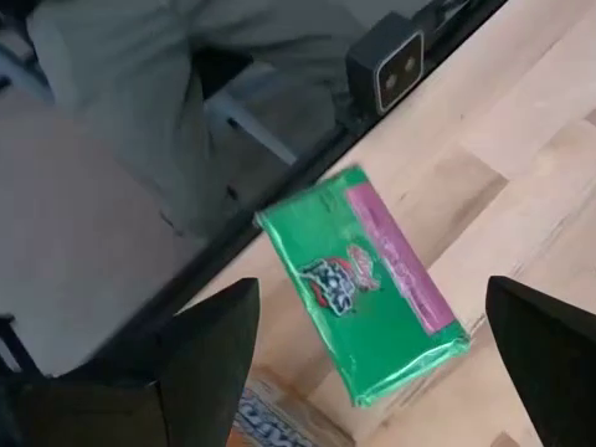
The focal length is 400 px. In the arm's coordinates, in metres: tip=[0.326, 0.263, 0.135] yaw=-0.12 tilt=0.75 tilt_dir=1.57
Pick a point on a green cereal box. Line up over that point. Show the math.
Green cereal box: at (361, 292)
Spot straight below the gripper: (379, 310)
Error right in the image ≈ -0.006 m
Error up in the image ≈ 0.005 m
Image right, in the arm's axes = (cos(yaw), sin(yaw)) = (cos(-0.12), sin(-0.12)) = (0.993, -0.120)
Image up, in the arm's axes = (-sin(yaw), cos(yaw)) = (0.120, 0.993)
Move = error right × image right + error up × image up = -0.006 × (0.993, -0.120) + 0.005 × (0.120, 0.993) = (-0.005, 0.006) m
Target = tip + move = (0.326, 0.263) + (-0.005, 0.006) = (0.321, 0.269) m
Distance to move = √((-0.005)² + 0.006²) = 0.008 m
Lined up before moving (within 0.02 m)? 0.008 < 0.02, so yes
